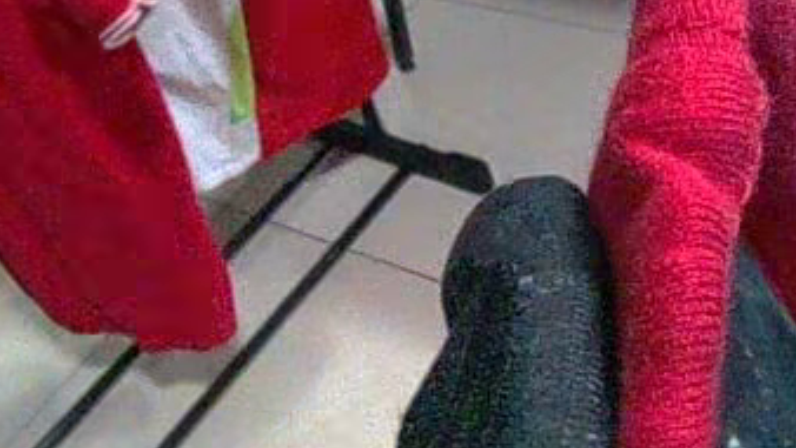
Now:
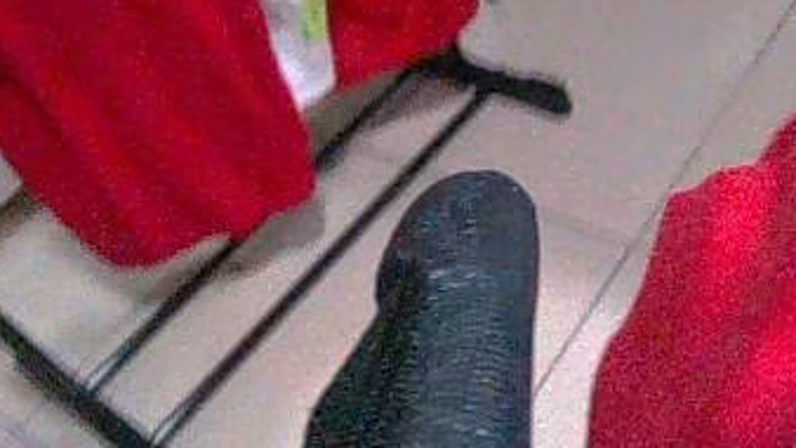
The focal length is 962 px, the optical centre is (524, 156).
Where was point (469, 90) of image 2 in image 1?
[391, 166]
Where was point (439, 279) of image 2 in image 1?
on the gripper
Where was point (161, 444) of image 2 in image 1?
out of view
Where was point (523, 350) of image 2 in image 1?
on the gripper
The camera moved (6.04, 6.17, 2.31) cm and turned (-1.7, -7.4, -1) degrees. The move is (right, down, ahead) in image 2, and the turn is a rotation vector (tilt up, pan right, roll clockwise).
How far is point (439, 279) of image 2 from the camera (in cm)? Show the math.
Same point in image 1: it moves with the camera, so can't triangulate
Depth by eye ≈ 7.4 cm
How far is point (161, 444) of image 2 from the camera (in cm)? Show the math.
Same point in image 1: out of view, so can't triangulate
Depth by eye ≈ 104.1 cm
